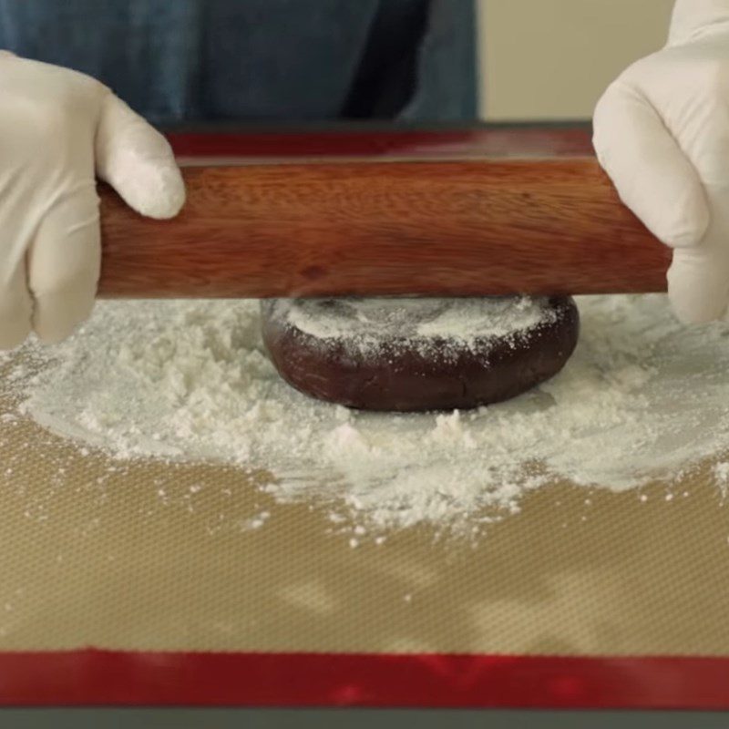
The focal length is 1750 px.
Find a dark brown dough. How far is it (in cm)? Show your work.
Position in the image: (412, 354)
Edge pixels: (270, 352), (573, 346)
Size in pixels = √((573 - 270)² + (352 - 346)²) = 303 px
Actual size ≈ 12.2 cm
Depth = focal length × actual size / size in pixels = 1750 × 12.2 / 303 = 70.5 cm
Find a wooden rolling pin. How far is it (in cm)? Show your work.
Position in the image: (387, 231)
Edge pixels: (105, 240), (647, 231)
Size in pixels = √((647 - 105)² + (240 - 231)²) = 542 px
Actual size ≈ 21.3 cm
Depth = focal length × actual size / size in pixels = 1750 × 21.3 / 542 = 68.8 cm
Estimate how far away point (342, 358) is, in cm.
70.1
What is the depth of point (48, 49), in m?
0.894
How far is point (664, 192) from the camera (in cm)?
67.1
